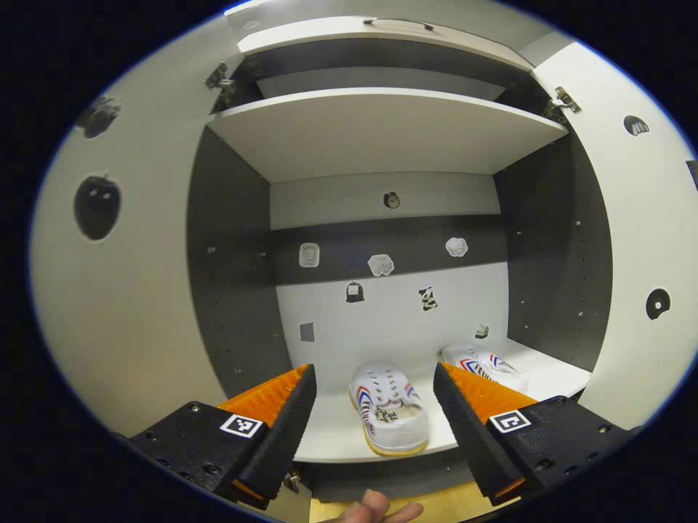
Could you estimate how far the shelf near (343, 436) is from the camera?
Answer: 21.5 centimeters
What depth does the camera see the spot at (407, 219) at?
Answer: 42.6 centimeters
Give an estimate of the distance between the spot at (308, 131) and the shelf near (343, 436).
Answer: 44.7 centimeters
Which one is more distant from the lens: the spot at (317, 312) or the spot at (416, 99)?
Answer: the spot at (317, 312)
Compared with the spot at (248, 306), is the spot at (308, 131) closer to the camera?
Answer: yep
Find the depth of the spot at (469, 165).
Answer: 38.0 centimeters
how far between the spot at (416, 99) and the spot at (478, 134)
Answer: 13.1 centimeters
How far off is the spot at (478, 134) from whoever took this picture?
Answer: 25.4 centimeters
